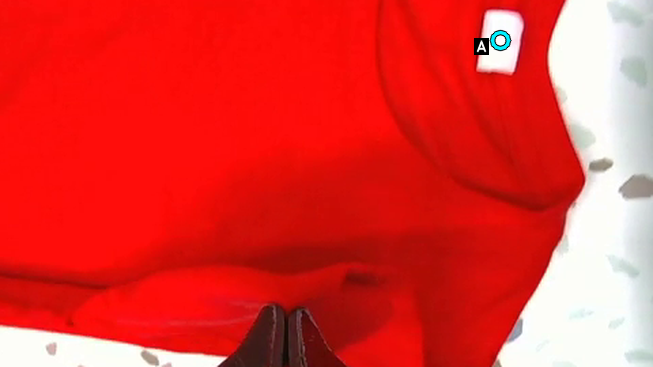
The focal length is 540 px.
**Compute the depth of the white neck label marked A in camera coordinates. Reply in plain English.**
The distance from the camera to the white neck label marked A is 24.0 cm.

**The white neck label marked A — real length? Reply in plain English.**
The estimate for the length of the white neck label marked A is 2.8 cm.

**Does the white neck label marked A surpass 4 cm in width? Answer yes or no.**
No

